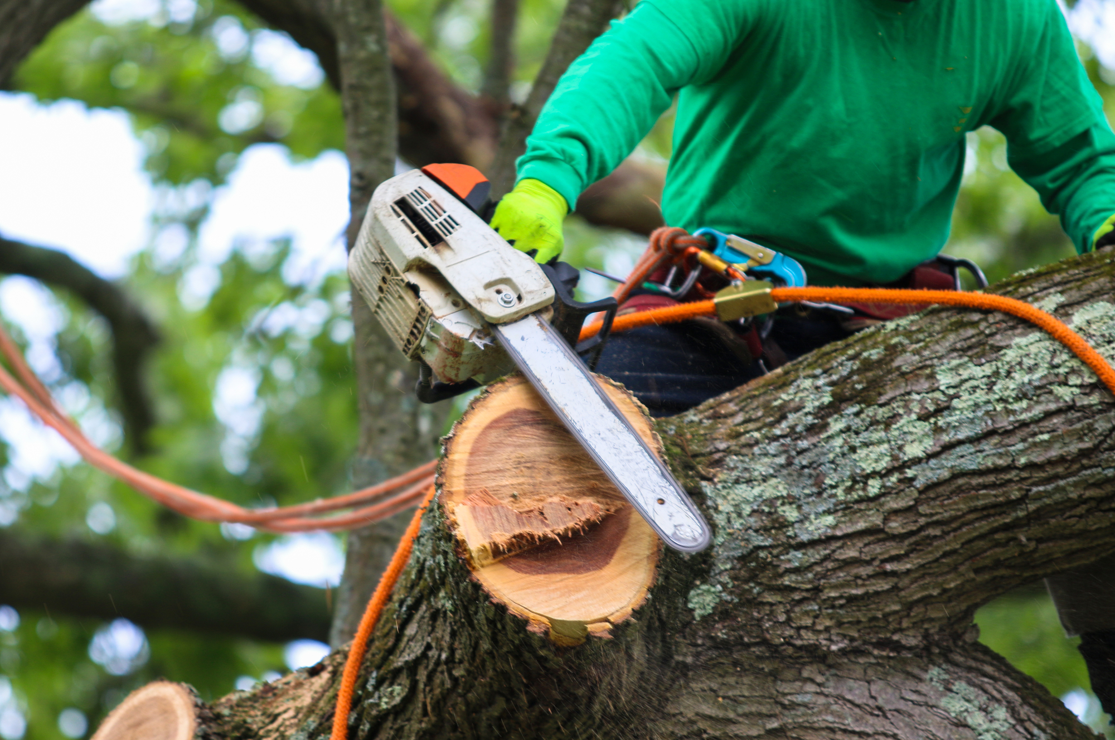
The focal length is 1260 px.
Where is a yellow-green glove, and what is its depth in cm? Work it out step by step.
Location: (532, 218)
Edges: (515, 185), (551, 257)
Size in pixels = √((551 - 515)² + (257 - 185)²) = 80 px
Physical size ≈ 8.1 cm
Distance = focal length × physical size / size in pixels = 1260 × 8.1 / 80 = 127.6 cm
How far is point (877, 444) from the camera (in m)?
1.215
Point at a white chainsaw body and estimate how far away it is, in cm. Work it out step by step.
Location: (442, 279)
Edges: (376, 189), (512, 368)
Size in pixels = √((512 - 376)² + (368 - 189)²) = 225 px
Physical size ≈ 22.4 cm
Distance = focal length × physical size / size in pixels = 1260 × 22.4 / 225 = 125.4 cm
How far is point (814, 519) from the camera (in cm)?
121.0
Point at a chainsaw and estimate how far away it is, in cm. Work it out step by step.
Location: (499, 325)
Edges: (372, 195), (707, 543)
Size in pixels = √((707 - 372)² + (543 - 195)²) = 483 px
Physical size ≈ 47.5 cm
Distance = focal length × physical size / size in pixels = 1260 × 47.5 / 483 = 123.9 cm
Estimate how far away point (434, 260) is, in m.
1.247
